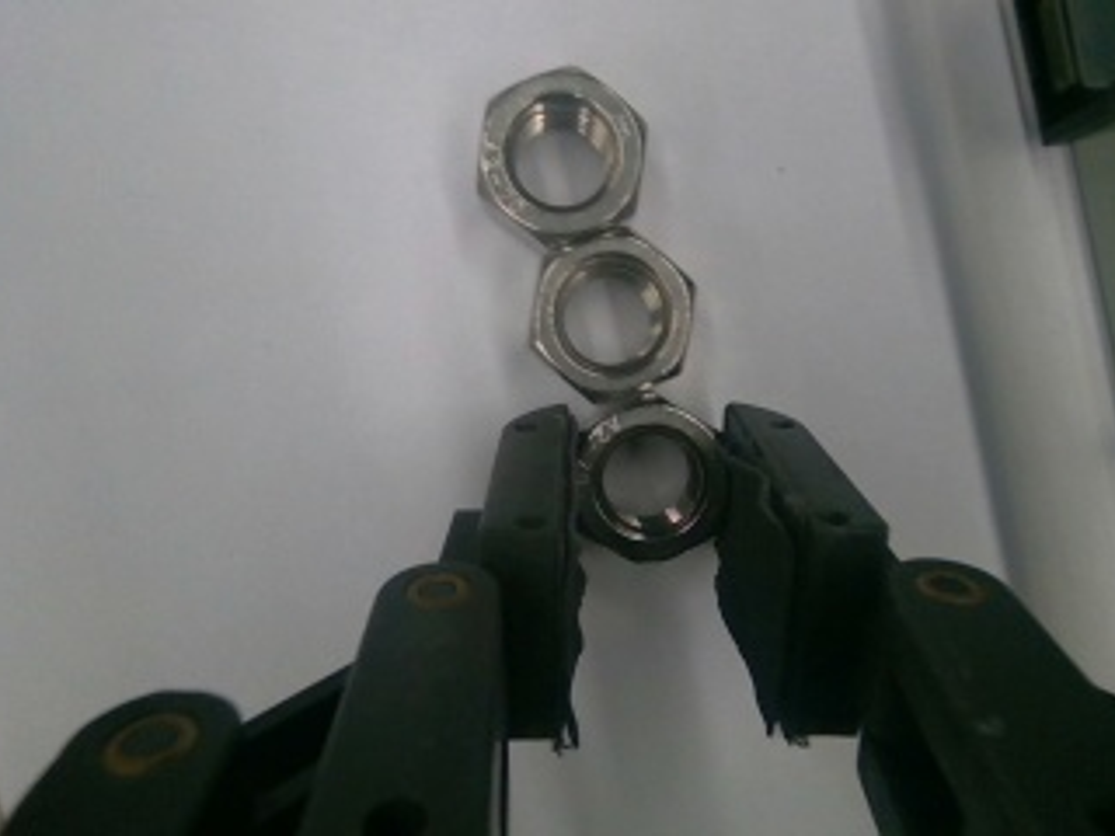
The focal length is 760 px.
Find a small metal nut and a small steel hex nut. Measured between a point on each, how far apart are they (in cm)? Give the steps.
Small metal nut: at (559, 99), depth ≈ 9.8 cm
Small steel hex nut: at (649, 534), depth ≈ 8.7 cm
Difference in the image plane ≈ 5.6 cm
Depth difference = 9.8 - 8.7 = 1.1 cm
Straight-line distance = sqrt(difference in the image plane^2 + depth difference^2) = sqrt(5.6^2 + 1.1^2) = 5.7 cm
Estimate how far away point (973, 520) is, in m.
0.115
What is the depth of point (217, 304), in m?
0.107
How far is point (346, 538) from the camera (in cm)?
11.0
